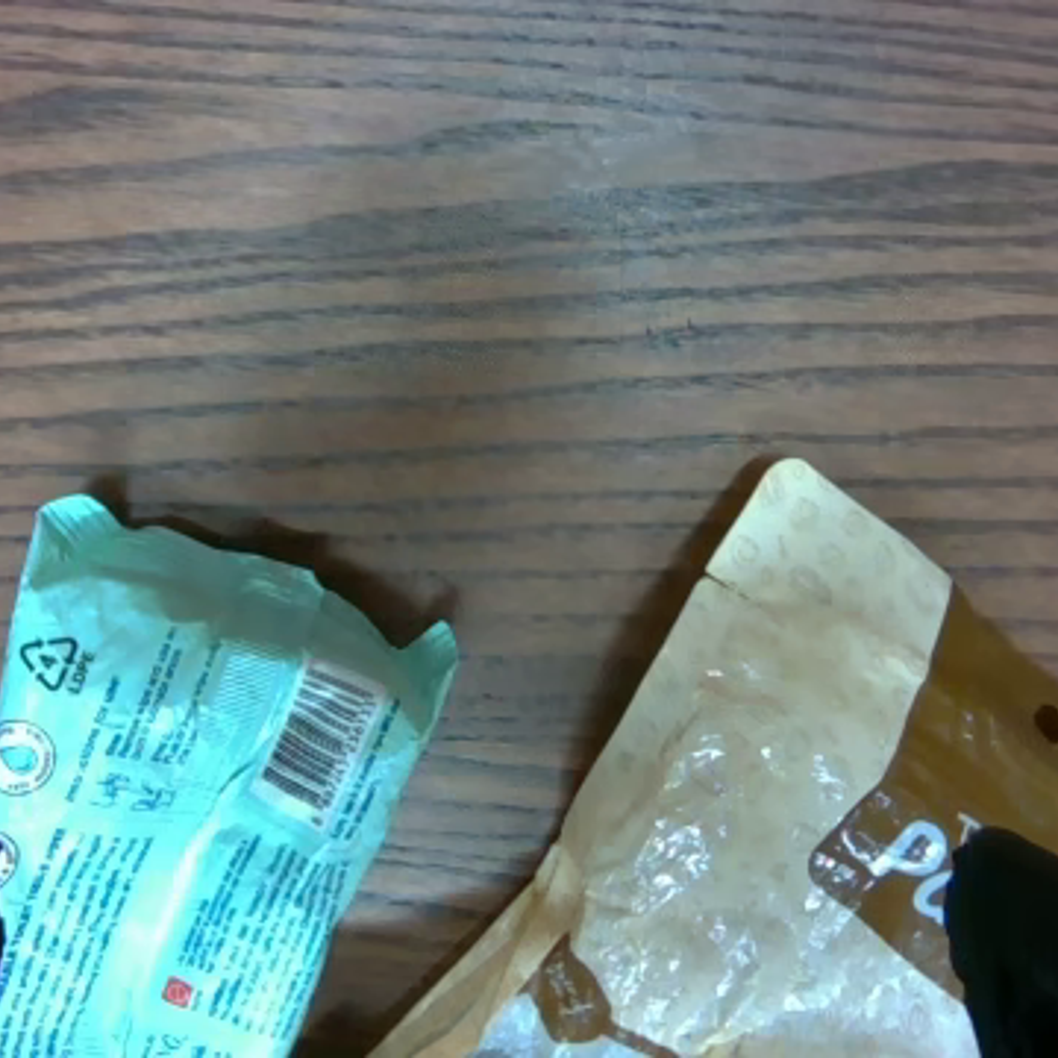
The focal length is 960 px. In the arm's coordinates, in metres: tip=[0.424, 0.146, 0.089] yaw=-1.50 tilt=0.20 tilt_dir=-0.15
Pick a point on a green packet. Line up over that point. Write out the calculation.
Green packet: pixel (213, 715)
Spot straight below the gripper: (474, 594)
Offset right in the image ≈ -0.045 m
Offset up in the image ≈ -0.015 m
Image right, in the arm's axes = (cos(yaw), sin(yaw)) = (cos(-1.50), sin(-1.50)) = (0.071, -0.997)
Image up, in the arm's axes = (-sin(yaw), cos(yaw)) = (0.997, 0.071)
Move = offset right × image right + offset up × image up = -0.045 × (0.071, -0.997) + (-0.015) × (0.997, 0.071) = (-0.018, 0.044) m
Goal = tip + move = (0.424, 0.146) + (-0.018, 0.044) = (0.406, 0.190) m
Distance to move = √((-0.018)² + 0.044²) = 0.048 m
Lined up before the move (within 0.02 m)? 0.048 ≥ 0.02, so no
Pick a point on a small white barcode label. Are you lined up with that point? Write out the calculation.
Small white barcode label: pixel (342, 700)
Spot straight below the gripper: (474, 594)
Offset right in the image ≈ -0.023 m
Offset up in the image ≈ -0.013 m
Image right, in the arm's axes = (cos(yaw), sin(yaw)) = (cos(-1.50), sin(-1.50)) = (0.071, -0.997)
Image up, in the arm's axes = (-sin(yaw), cos(yaw)) = (0.997, 0.071)
Move = offset right × image right + offset up × image up = -0.023 × (0.071, -0.997) + (-0.013) × (0.997, 0.071) = (-0.015, 0.022) m
Goal = tip + move = (0.424, 0.146) + (-0.015, 0.022) = (0.409, 0.168) m
Distance to move = √((-0.015)² + 0.022²) = 0.027 m
Lined up (within 0.02 m)? 0.027 ≥ 0.02, so no
